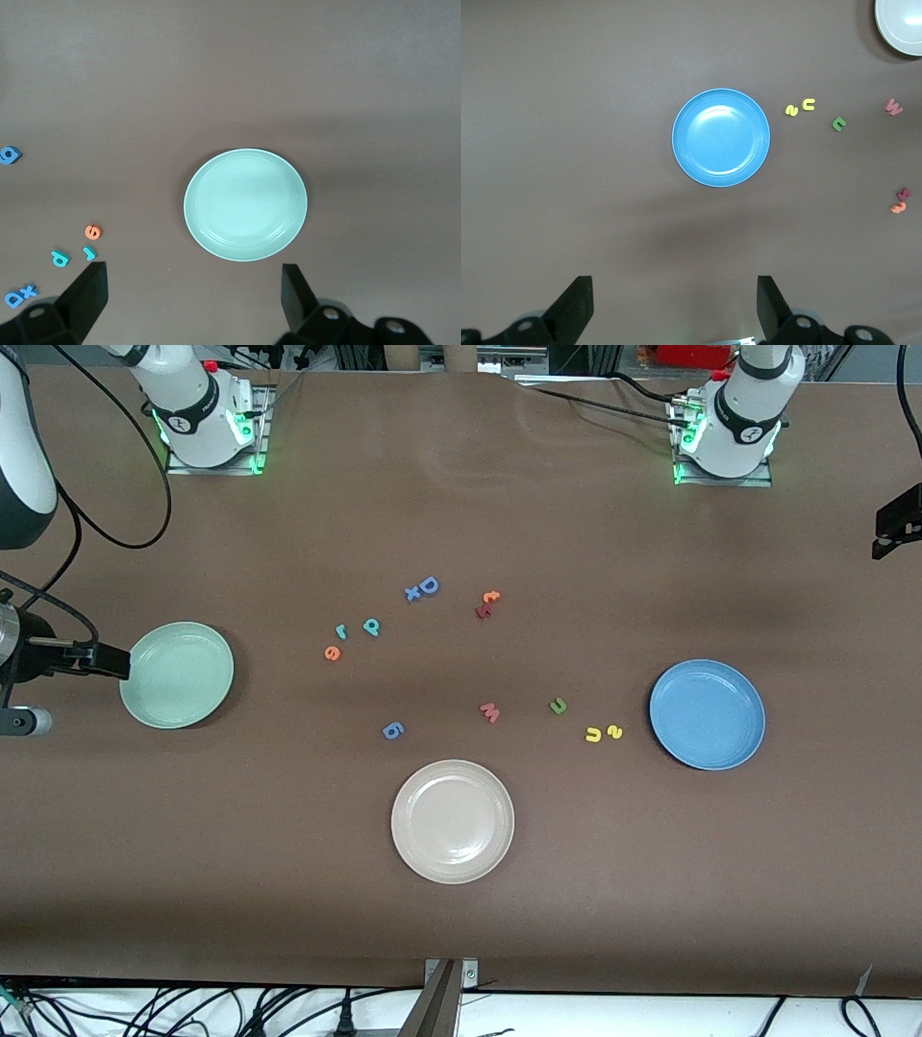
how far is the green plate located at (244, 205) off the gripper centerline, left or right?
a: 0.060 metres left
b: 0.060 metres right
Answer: b
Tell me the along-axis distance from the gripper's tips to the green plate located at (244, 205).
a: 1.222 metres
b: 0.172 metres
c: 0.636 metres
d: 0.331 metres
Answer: d
